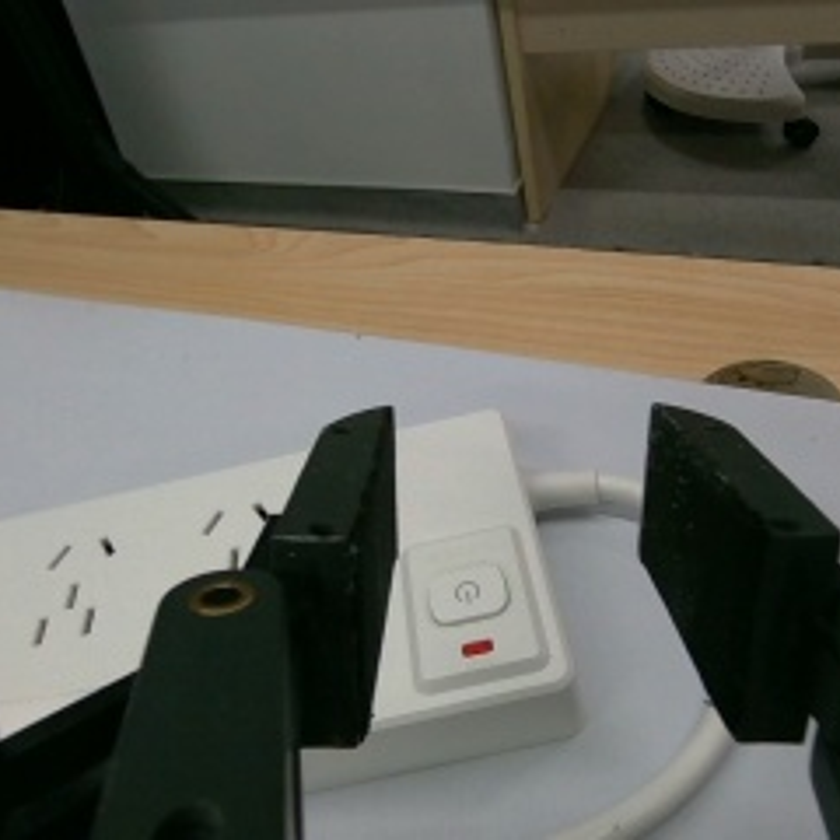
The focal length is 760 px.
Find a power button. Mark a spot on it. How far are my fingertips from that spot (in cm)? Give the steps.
Where the fingertips would meet: pixel (517, 463), depth ≈ 11.2 cm
Power button: pixel (467, 593), depth ≈ 17.3 cm
Ahead = object depth − fingertip depth = 17.3 − 11.2 = 6.1 cm
Right of the fingertips ≈ -0.7 cm
Down from the fingertips ≈ 3.3 cm
Total distance = √(ahead² + right² + down²) = √(6.1² + (-0.7)² + 3.3²) = 7.0 cm
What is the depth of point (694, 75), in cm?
161.5
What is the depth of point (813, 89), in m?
1.700
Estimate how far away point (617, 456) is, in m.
0.228
